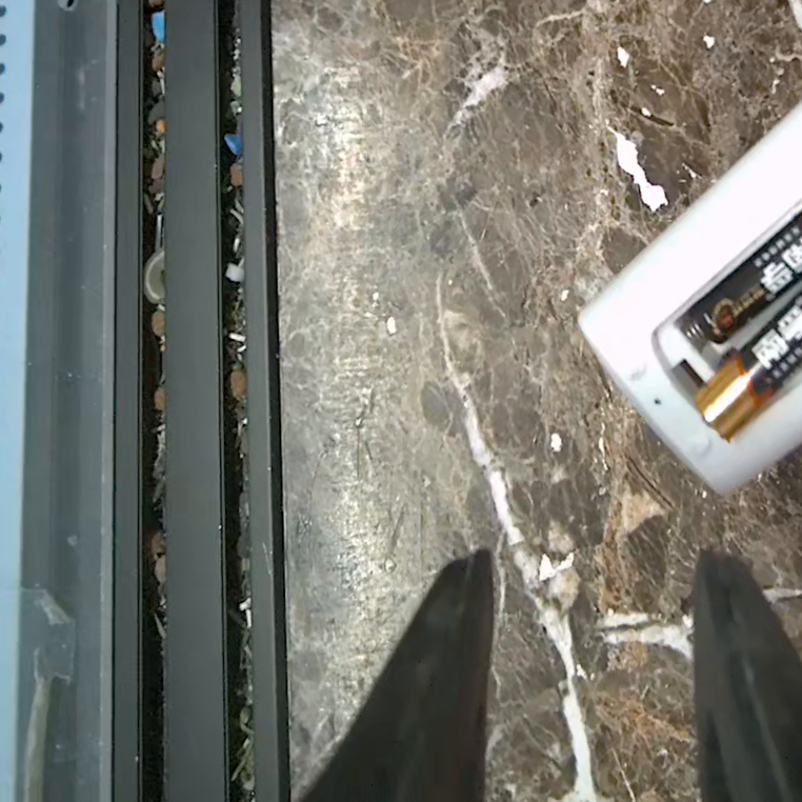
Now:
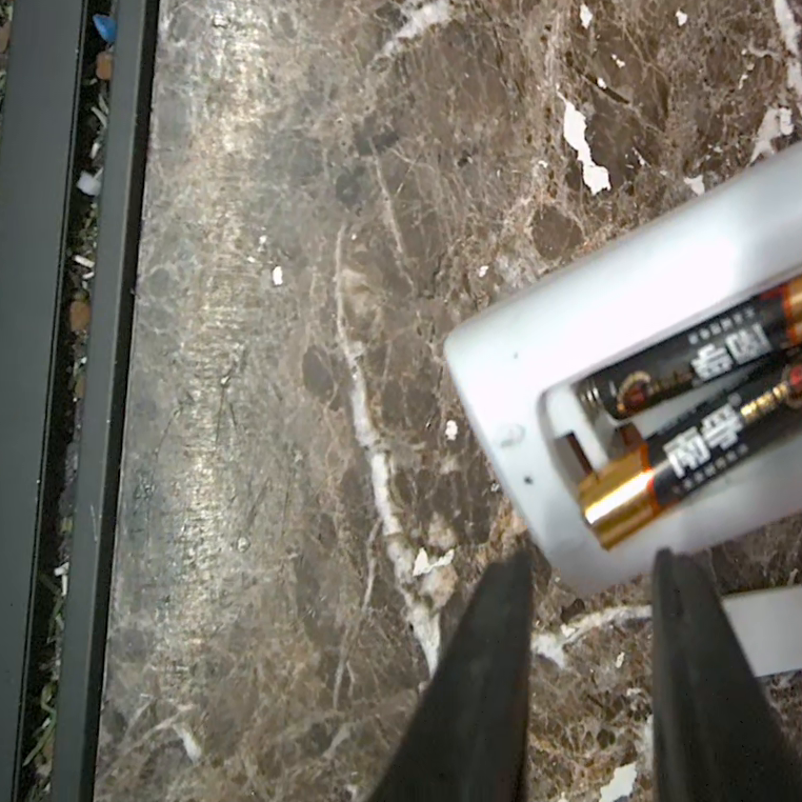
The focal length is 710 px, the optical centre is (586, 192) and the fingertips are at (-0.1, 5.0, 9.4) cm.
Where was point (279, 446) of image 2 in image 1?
[410, 474]
